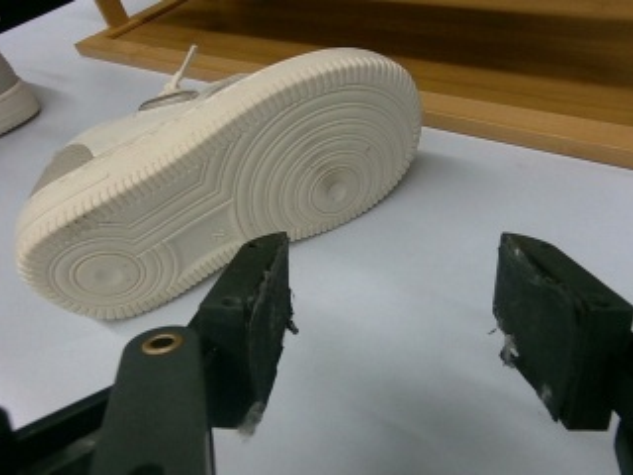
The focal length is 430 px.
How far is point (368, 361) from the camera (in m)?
0.151
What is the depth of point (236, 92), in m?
0.147
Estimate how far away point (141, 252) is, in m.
0.158
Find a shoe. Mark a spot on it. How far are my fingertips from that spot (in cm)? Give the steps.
Where the fingertips would meet: at (389, 262), depth ~ 11.2 cm
Shoe: at (268, 153), depth ~ 15.7 cm
Ahead = object depth - fingertip depth = 15.7 - 11.2 = 4.5 cm
Right of the fingertips ~ -4.1 cm
Down from the fingertips ~ -3.7 cm
Straight-line distance = sqrt(ahead**2 + right**2 + down**2) = sqrt(4.5**2 + (-4.1)**2 + (-3.7)**2) = 7.1 cm
